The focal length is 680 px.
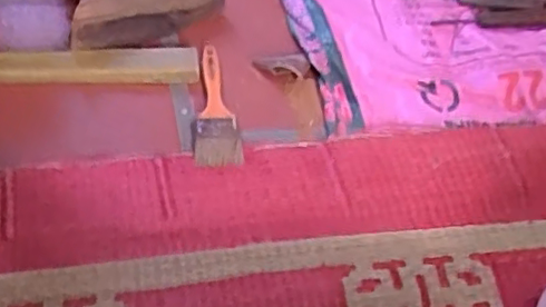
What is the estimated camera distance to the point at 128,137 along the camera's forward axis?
0.691m

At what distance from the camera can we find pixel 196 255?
621 millimetres

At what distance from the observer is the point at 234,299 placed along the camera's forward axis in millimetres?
601

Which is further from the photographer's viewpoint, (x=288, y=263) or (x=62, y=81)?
(x=62, y=81)

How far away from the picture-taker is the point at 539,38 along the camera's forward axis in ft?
2.824

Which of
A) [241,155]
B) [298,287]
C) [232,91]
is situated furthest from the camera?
[232,91]

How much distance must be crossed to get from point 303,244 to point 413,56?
294 mm

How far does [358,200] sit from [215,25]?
0.880 ft

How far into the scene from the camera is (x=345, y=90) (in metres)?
0.759

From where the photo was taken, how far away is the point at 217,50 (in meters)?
0.789

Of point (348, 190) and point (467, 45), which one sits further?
point (467, 45)

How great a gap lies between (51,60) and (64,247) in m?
0.235

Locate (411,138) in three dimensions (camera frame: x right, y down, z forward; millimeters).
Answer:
(144, -14, 740)

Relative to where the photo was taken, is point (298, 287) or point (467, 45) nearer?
point (298, 287)

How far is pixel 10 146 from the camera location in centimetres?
65.3

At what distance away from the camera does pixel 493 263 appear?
65.8 cm

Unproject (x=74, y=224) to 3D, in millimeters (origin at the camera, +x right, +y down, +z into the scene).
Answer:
(-188, 67, 618)

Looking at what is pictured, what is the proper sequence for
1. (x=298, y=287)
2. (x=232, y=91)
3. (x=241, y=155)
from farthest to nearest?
(x=232, y=91), (x=241, y=155), (x=298, y=287)

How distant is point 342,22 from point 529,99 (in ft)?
0.761

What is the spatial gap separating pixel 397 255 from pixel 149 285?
0.232 meters

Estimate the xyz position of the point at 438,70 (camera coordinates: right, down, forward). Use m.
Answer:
(0.183, -0.092, 0.798)

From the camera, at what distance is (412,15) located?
876 millimetres

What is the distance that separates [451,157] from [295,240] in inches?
7.46
